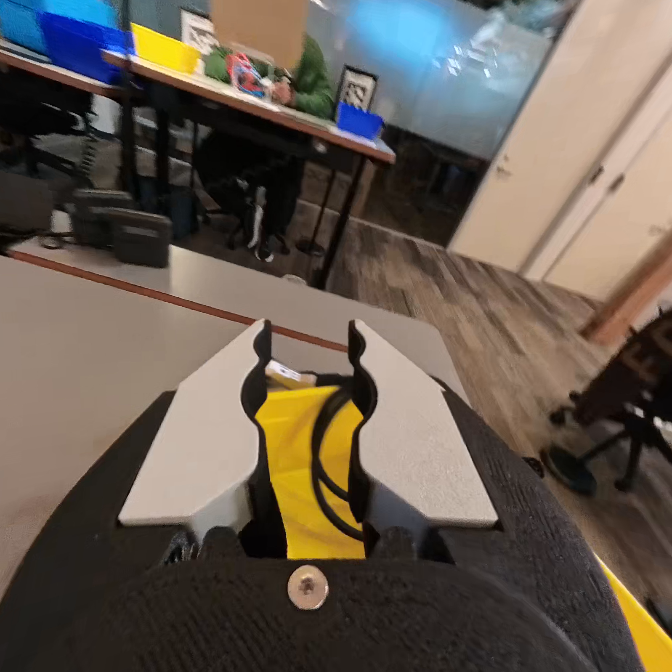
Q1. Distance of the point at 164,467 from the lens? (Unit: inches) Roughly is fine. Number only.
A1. 3

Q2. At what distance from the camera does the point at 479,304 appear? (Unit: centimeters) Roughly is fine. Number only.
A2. 301

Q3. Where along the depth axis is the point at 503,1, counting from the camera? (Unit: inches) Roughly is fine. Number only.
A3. 118

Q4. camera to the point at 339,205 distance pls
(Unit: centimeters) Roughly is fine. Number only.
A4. 386

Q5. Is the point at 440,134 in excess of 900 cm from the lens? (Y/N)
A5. N

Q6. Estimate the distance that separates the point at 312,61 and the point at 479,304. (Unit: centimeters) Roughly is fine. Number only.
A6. 212

